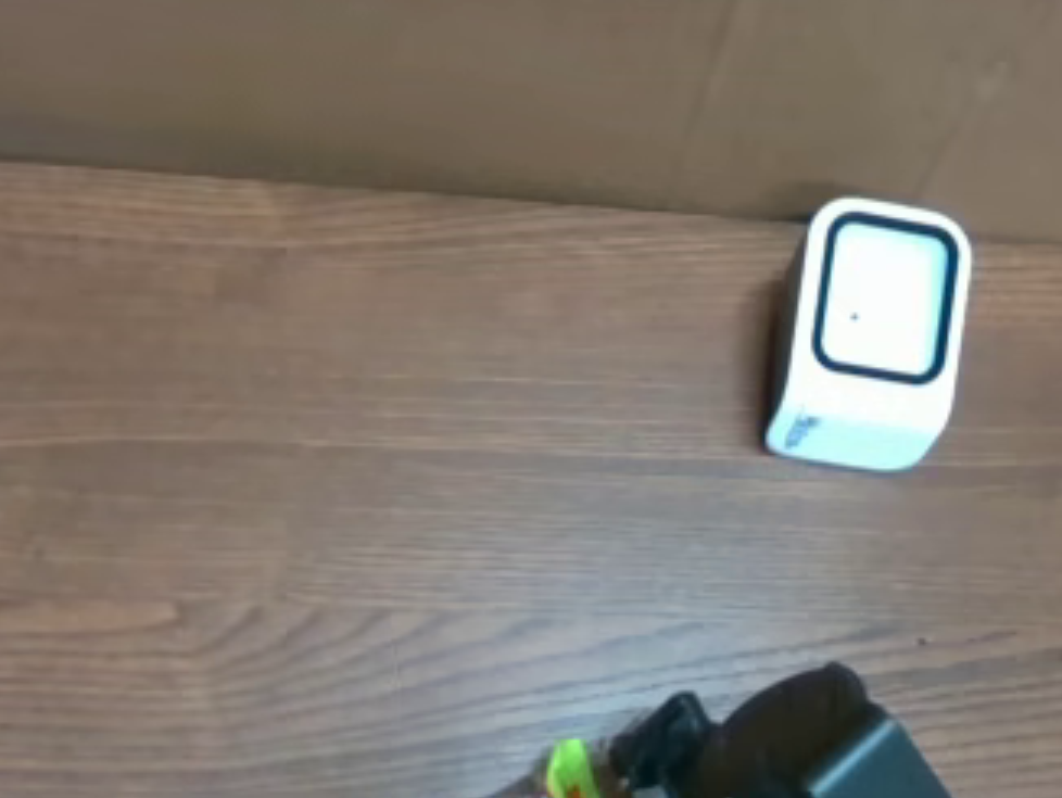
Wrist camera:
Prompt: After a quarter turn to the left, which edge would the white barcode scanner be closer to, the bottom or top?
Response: Top

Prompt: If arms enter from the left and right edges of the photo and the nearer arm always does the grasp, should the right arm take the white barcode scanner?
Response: Yes

